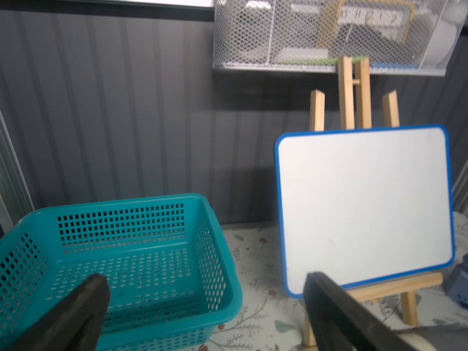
Relative to the end effector, the teal basket near [132, 253] falls on the left.
Judging by eye, the teal basket near [132, 253] is 44.6 cm from the camera.
